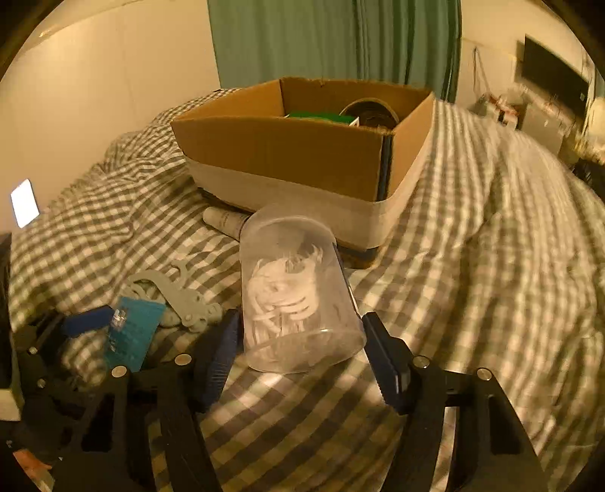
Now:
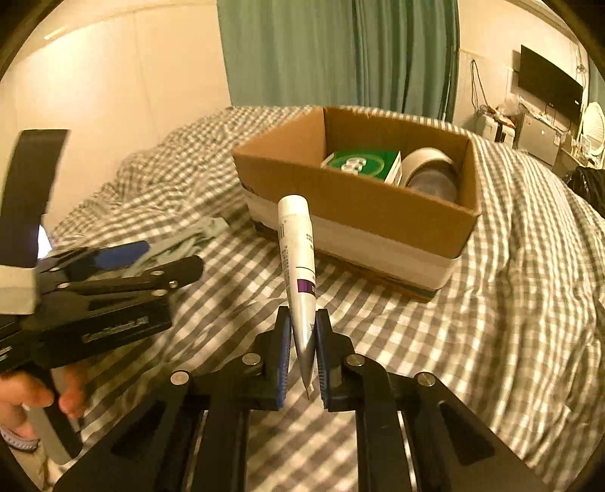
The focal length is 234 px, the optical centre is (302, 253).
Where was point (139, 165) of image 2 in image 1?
[123, 144]
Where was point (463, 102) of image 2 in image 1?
[464, 90]
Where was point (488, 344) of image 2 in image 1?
[439, 318]
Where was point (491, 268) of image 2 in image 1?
[457, 232]
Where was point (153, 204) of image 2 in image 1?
[127, 176]
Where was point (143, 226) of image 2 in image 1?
[112, 194]
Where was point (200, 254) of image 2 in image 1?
[150, 216]
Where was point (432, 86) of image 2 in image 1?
[433, 73]
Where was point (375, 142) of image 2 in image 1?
[331, 108]
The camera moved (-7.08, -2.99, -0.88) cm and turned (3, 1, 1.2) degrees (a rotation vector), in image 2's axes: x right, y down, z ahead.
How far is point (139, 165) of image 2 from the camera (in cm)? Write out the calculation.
Same point in image 1: (123, 144)
Lens distortion: too large to triangulate
Estimated depth ≈ 39.1 cm
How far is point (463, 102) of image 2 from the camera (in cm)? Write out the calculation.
Same point in image 1: (464, 90)
Lens distortion: too large to triangulate
Estimated depth ≈ 132.9 cm
